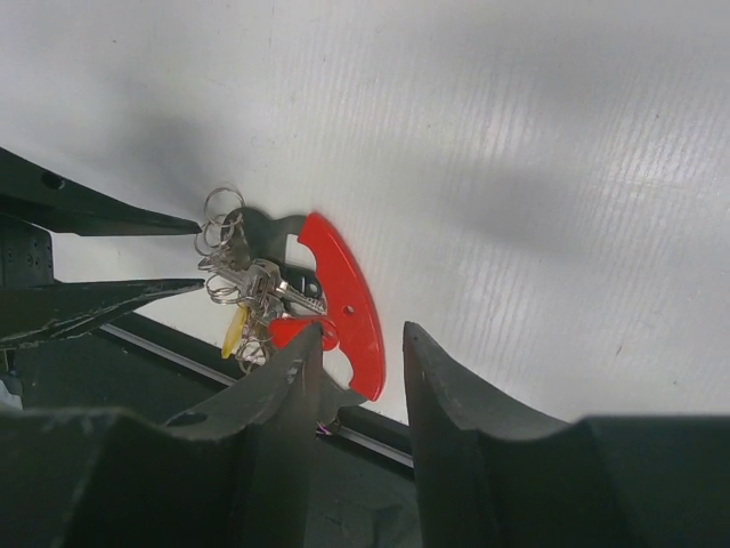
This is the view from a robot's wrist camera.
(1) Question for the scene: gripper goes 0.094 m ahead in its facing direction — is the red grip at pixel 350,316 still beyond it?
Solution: nope
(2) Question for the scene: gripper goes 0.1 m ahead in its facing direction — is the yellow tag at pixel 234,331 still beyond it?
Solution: nope
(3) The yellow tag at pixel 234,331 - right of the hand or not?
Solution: nope
